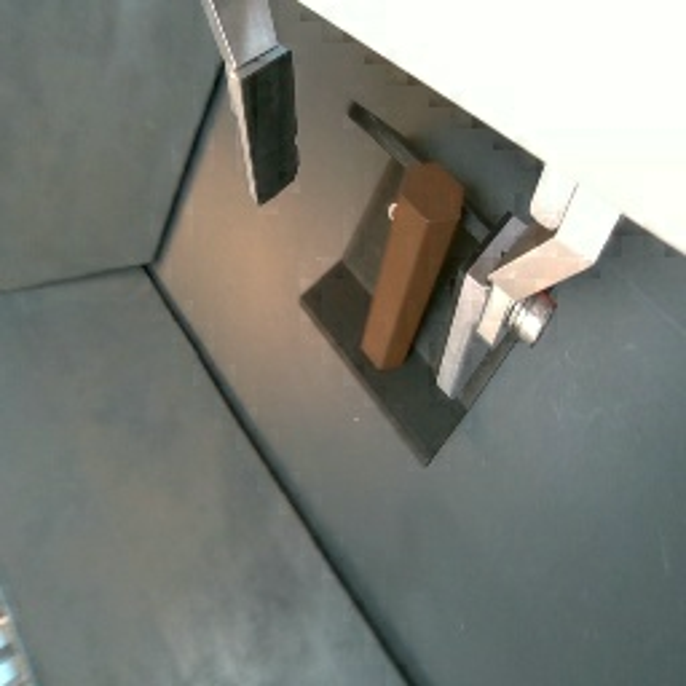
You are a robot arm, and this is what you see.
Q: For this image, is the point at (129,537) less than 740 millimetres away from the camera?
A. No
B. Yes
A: B
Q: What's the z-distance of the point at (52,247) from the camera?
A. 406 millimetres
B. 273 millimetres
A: A
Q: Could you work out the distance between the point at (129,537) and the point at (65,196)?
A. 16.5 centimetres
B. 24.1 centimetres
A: B
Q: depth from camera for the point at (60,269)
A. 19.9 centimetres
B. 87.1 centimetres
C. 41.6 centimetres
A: C
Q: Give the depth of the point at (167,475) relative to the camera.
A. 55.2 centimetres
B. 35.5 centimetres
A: B
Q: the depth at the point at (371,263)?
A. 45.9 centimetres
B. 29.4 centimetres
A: B
